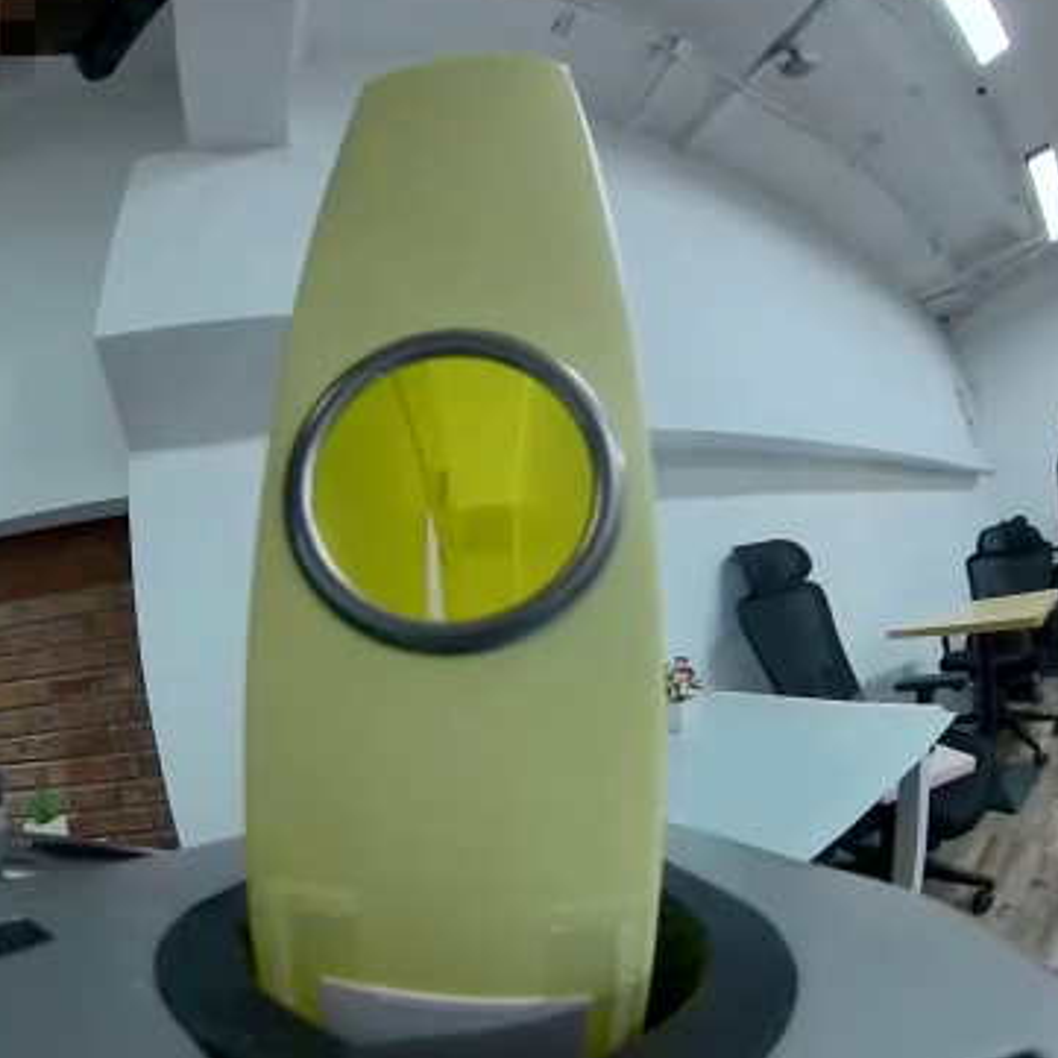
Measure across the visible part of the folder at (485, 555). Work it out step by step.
Real span ≈ 5.9 cm
Endpoints: (256, 555), (657, 555)
Span in the image = 657 - 256 = 401 px
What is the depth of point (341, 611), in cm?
6.0
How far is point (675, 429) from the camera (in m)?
1.120
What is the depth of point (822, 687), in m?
1.176
